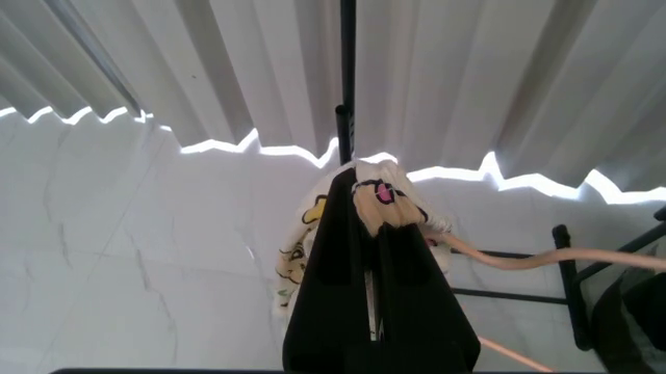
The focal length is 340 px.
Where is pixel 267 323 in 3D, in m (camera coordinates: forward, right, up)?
(1.049, -0.192, -0.416)

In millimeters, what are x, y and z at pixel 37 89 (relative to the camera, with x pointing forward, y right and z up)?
(1403, -1218, 419)

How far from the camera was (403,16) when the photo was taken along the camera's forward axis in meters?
0.883

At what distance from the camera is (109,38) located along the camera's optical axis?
108.0 centimetres

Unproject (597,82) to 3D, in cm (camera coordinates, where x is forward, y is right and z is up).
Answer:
(93.3, 74.7, 30.0)

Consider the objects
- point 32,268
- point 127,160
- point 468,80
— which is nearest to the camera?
point 468,80

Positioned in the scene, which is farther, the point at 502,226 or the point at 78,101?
the point at 78,101

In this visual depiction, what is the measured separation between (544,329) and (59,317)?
152.3 centimetres

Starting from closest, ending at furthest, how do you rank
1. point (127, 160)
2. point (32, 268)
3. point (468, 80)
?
point (468, 80)
point (32, 268)
point (127, 160)

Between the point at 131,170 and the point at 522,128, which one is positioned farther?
the point at 131,170

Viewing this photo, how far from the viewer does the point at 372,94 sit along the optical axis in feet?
3.689

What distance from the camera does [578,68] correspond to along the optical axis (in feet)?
2.971

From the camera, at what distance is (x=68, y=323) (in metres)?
1.066

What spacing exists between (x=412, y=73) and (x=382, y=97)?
0.483 feet

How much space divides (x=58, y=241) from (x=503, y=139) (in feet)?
5.437

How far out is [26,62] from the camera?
4.251 feet

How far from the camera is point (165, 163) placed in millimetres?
1373

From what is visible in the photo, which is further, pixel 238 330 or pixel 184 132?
pixel 184 132

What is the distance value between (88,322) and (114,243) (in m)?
0.270

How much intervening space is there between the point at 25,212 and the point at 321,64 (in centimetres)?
126.7

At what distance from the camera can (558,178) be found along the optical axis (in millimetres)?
1263

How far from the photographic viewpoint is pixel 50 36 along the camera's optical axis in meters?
1.182

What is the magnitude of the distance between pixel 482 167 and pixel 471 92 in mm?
387
